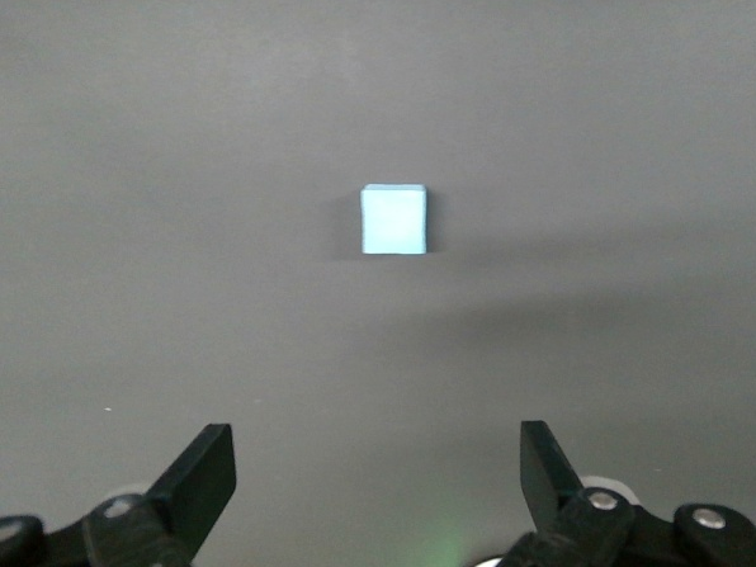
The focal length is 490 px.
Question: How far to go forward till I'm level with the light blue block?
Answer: ~30.4 centimetres

